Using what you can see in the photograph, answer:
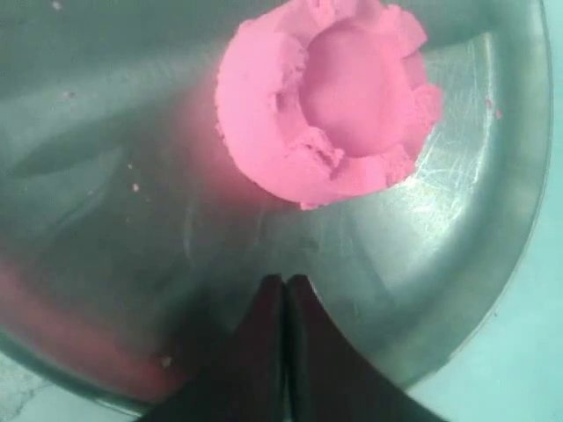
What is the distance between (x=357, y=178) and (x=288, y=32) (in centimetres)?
4.2

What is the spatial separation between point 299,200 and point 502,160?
0.12 meters

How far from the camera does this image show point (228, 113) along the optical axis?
124mm

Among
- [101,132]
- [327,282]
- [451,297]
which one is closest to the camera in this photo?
[101,132]

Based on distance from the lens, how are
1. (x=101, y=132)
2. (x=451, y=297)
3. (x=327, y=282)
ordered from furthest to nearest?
(x=451, y=297) > (x=327, y=282) > (x=101, y=132)

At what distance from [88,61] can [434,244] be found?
5.47 inches

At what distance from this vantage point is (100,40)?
11.6 centimetres

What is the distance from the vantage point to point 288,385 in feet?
0.31

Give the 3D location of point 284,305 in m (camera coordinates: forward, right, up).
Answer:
(0.099, 0.001, -0.026)

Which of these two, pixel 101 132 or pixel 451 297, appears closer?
pixel 101 132

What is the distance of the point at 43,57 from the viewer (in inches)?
4.28

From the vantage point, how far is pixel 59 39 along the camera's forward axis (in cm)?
11.1

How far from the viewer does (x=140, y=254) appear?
116 mm

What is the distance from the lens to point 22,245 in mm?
103

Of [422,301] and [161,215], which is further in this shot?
[422,301]

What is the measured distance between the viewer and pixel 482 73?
0.656 feet

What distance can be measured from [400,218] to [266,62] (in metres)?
0.09

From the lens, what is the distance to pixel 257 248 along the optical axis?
134 mm

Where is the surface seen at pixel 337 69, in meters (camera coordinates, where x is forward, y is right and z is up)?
(0.124, 0.016, 0.035)

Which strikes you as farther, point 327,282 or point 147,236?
point 327,282

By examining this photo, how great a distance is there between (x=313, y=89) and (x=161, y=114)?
0.04 meters

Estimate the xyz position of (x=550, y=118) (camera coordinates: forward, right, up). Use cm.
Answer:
(20.5, 12.7, 3.4)

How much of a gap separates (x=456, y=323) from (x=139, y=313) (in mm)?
121
